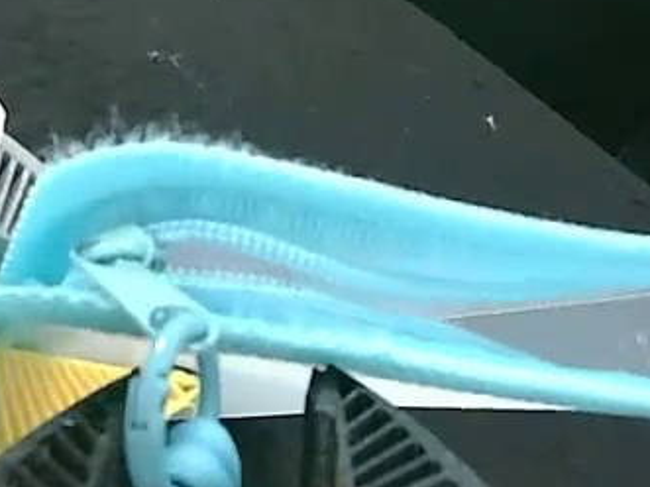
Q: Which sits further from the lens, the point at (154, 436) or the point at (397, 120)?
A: the point at (397, 120)
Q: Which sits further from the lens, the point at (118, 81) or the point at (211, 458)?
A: the point at (118, 81)
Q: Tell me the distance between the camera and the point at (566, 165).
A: 47.5 centimeters
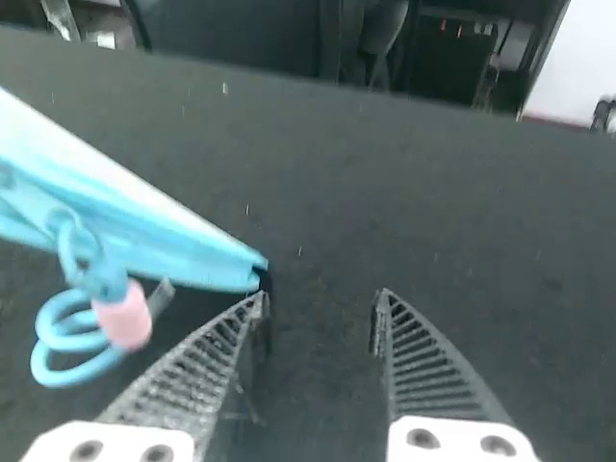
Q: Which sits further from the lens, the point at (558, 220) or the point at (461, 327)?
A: the point at (558, 220)
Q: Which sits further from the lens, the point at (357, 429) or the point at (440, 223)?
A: the point at (440, 223)
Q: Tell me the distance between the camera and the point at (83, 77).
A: 42.0 centimeters
